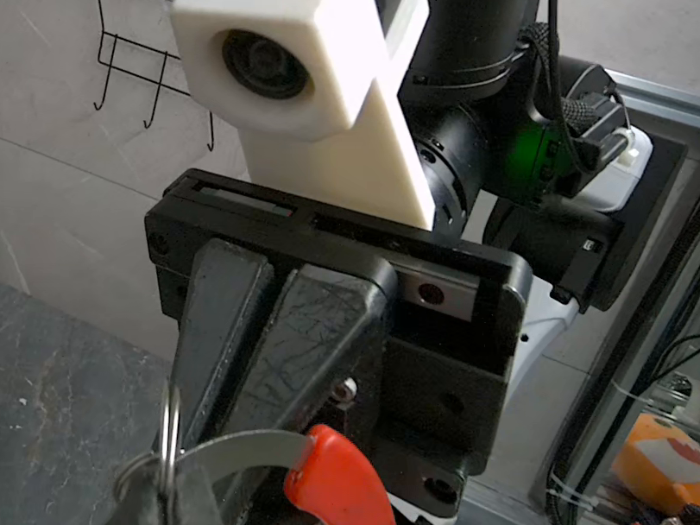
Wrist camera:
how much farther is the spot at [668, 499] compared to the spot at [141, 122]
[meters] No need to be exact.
0.15
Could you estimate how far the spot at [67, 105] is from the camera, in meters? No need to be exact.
0.73
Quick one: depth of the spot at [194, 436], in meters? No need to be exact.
0.13
